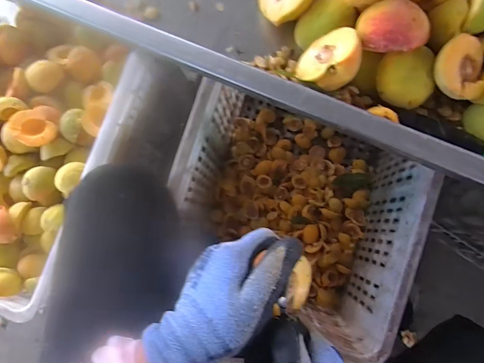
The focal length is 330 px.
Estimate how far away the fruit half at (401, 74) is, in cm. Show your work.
Edges: (408, 51), (408, 109)
Physical size ~ 5.5 cm
Size in the image = 109 - 51 = 58 px
Distance = focal length * physical size / size in the image = 330 * 5.5 / 58 = 31.3 cm
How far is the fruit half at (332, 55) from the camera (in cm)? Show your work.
Edges: (297, 61), (361, 60)
Physical size ~ 6.1 cm
Size in the image = sqrt((361 - 297)**2 + (61 - 60)**2) = 64 px
Distance = focal length * physical size / size in the image = 330 * 6.1 / 64 = 31.5 cm
